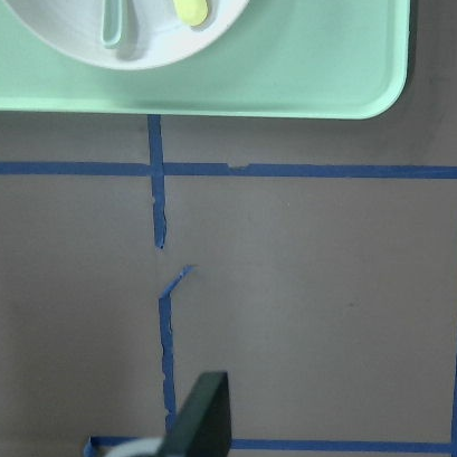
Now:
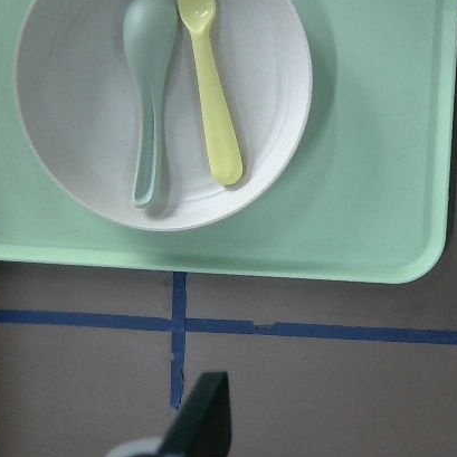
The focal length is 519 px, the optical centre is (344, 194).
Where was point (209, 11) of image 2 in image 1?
out of view
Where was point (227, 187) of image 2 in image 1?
[193, 28]
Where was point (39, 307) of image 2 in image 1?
[20, 157]
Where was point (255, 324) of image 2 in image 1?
[229, 166]
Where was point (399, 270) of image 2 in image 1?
[364, 108]
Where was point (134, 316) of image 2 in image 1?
[113, 162]
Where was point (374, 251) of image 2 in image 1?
[340, 91]
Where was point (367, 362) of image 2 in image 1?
[336, 197]
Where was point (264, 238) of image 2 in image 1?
[233, 81]
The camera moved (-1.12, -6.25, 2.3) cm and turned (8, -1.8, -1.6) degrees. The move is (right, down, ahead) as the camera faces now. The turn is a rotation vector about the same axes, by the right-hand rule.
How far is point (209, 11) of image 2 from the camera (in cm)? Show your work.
In image 1: out of view, so can't triangulate
Depth ≈ 34.6 cm
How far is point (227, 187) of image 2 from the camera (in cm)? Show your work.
In image 1: (193, 28)
Lens distortion: small
Without the rotation = (193, 28) rotated by (-8, 1.8, 1.6) degrees = (219, 102)
Shift in y = 102 - 187 = -85 px
Pixels from centre = 102 - 194 = -92 px
Depth = (focal length × move down - pixels from centre × move ahead) / shift = (519 × (-6.25) - (-92) × 2.3) / (-85) = (-3243.75 - (-211.6)) / (-85) = -3032.15 / (-85) = 35.7 cm
